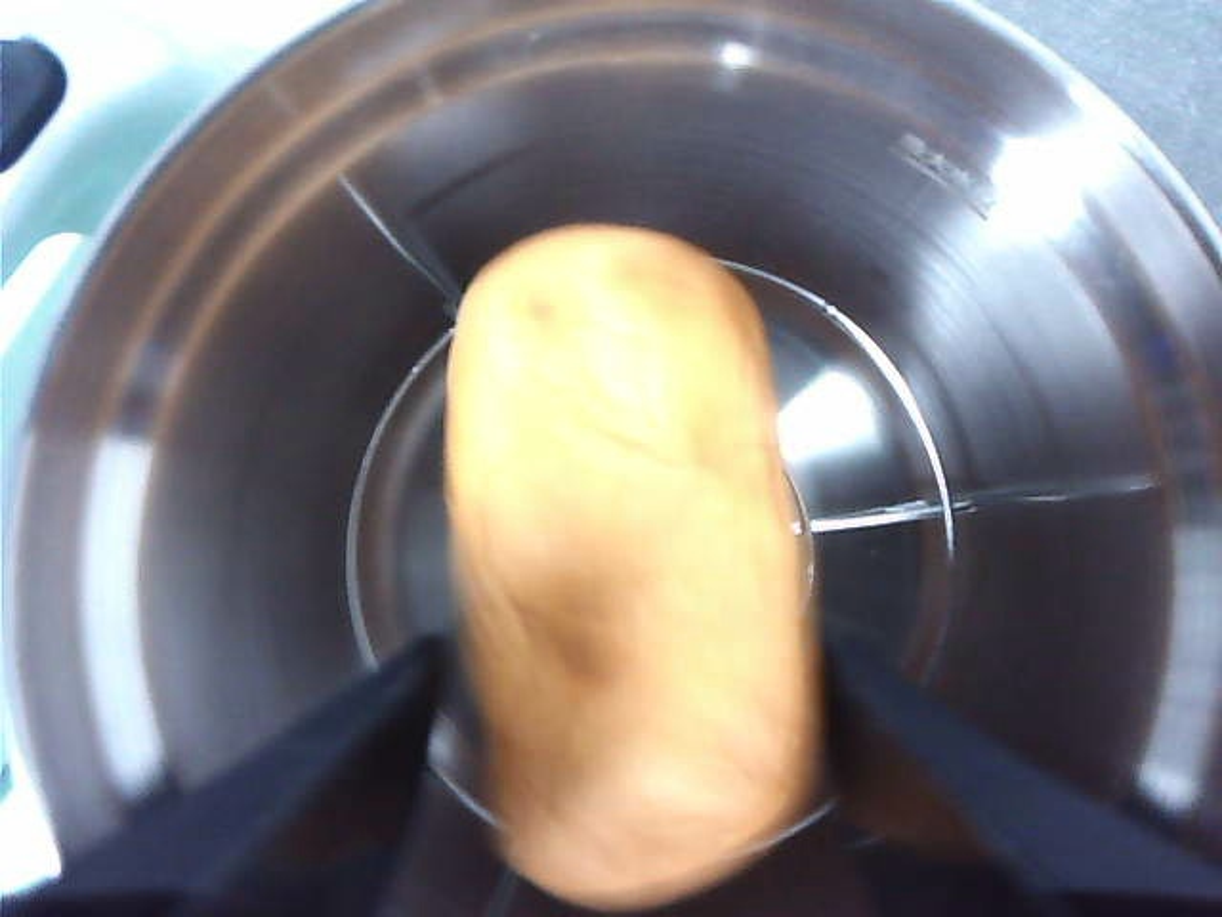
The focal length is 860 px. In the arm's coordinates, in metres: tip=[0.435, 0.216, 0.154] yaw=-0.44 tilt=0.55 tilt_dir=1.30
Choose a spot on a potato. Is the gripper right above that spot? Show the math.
Potato: pixel (631, 562)
Going straight down, the gripper lands at: (633, 662)
Error right in the image ≈ 0.001 m
Error up in the image ≈ 0.014 m
Image right, in the arm's axes = (cos(yaw), sin(yaw)) = (cos(-0.44), sin(-0.44)) = (0.905, -0.426)
Image up, in the arm's axes = (-sin(yaw), cos(yaw)) = (0.426, 0.905)
Move = error right × image right + error up × image up = 0.001 × (0.905, -0.426) + 0.014 × (0.426, 0.905) = (0.007, 0.012) m
Goal = tip + move = (0.435, 0.216) + (0.007, 0.012) = (0.442, 0.228) m
Length of the move = √(0.007² + 0.012²) = 0.014 m
Lined up (within 0.02 m)? 0.014 < 0.02, so yes
